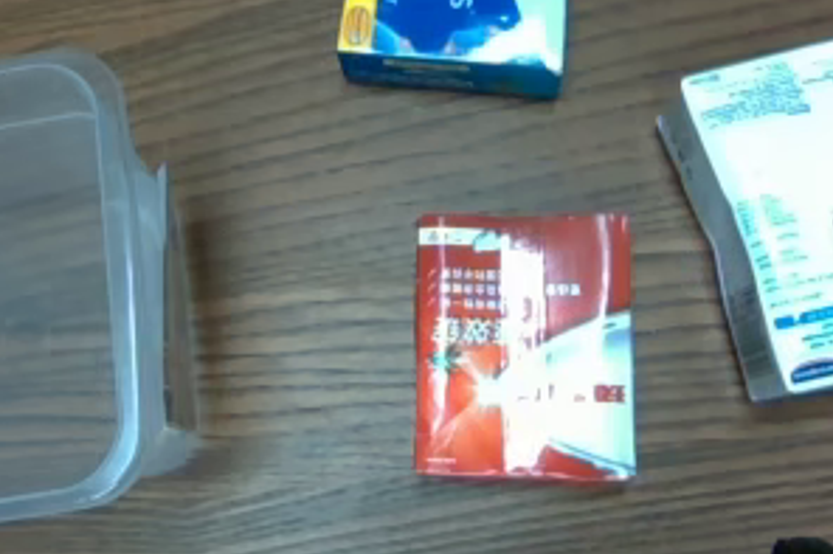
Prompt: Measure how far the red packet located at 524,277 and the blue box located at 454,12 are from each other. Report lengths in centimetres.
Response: 10.0 centimeters

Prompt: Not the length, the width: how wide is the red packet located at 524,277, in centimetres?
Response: 6.7 centimeters

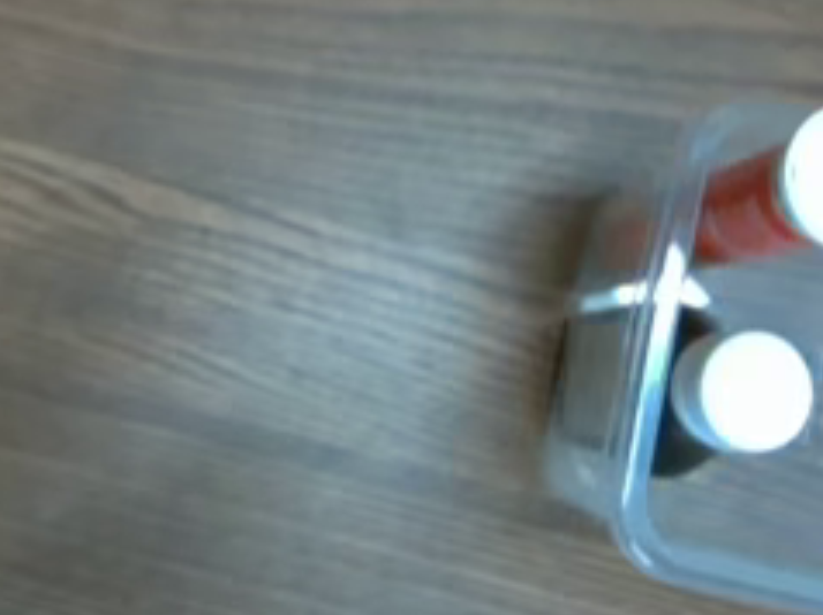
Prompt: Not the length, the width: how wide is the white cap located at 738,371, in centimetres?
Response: 3.4 centimeters

